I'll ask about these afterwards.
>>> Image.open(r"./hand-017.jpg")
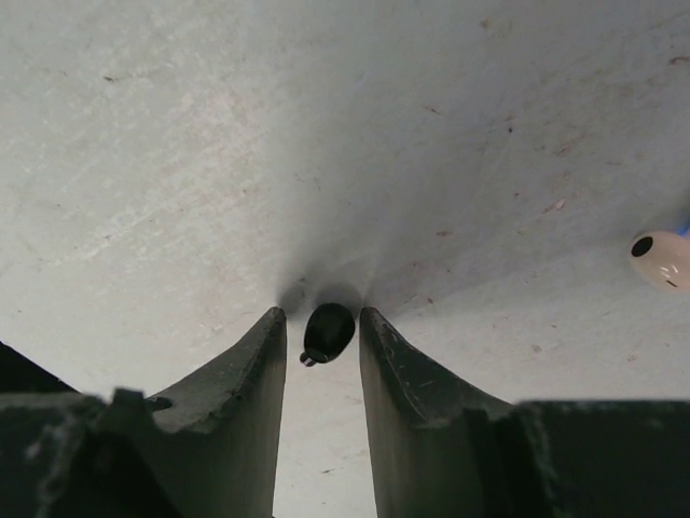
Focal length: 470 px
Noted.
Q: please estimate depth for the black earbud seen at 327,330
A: 5.6 in
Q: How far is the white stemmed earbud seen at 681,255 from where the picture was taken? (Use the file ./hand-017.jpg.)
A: 4.7 in
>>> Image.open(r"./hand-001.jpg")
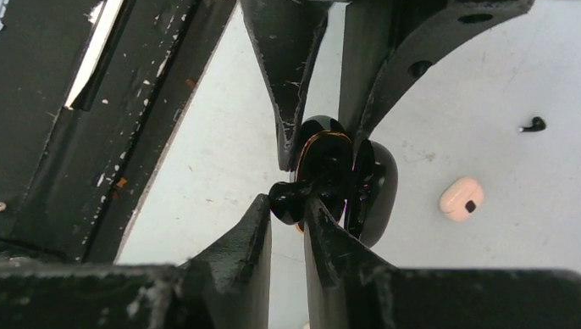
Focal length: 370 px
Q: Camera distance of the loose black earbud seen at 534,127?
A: 17.4 in
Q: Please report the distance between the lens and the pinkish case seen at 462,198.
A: 16.8 in
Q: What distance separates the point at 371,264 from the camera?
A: 3.1 in
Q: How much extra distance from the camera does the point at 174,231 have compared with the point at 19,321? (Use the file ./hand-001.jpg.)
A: 13.3 in
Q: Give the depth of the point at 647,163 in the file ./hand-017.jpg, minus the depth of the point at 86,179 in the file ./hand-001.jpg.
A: -8.4 in
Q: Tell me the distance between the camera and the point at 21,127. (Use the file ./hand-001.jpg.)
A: 11.8 in
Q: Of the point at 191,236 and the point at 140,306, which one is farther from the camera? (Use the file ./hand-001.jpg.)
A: The point at 191,236
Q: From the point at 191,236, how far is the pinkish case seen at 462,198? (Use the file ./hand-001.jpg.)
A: 12.2 in
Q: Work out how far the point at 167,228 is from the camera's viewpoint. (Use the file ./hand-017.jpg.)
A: 5.1 in
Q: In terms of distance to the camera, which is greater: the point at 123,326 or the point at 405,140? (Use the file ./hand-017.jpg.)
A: The point at 123,326
